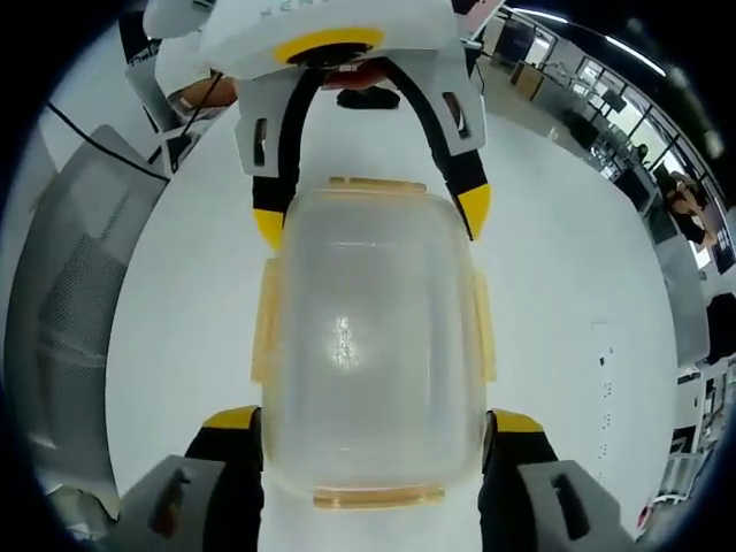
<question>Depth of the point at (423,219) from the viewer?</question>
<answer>Estimated at 159 millimetres.</answer>
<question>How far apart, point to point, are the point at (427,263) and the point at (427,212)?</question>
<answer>It comes to 39 millimetres.</answer>
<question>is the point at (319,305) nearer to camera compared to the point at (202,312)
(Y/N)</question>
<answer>Y</answer>
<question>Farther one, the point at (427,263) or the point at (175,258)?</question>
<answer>Farther: the point at (175,258)</answer>
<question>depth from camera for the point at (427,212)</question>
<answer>About 160 millimetres from the camera.</answer>
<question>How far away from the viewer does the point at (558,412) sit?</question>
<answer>About 167 millimetres from the camera.</answer>
